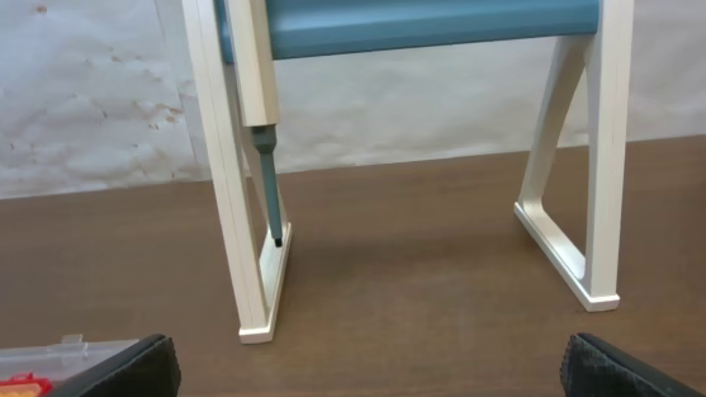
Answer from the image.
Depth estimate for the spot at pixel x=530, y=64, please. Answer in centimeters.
Approx. 57.5cm.
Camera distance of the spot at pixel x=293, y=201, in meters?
Approx. 0.548m.
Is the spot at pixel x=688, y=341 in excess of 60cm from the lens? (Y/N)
N.
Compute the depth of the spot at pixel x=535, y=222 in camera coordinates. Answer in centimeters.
Approx. 41.7cm.
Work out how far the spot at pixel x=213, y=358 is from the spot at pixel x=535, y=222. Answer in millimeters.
Approx. 326mm.
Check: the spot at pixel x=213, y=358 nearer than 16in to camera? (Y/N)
Y.
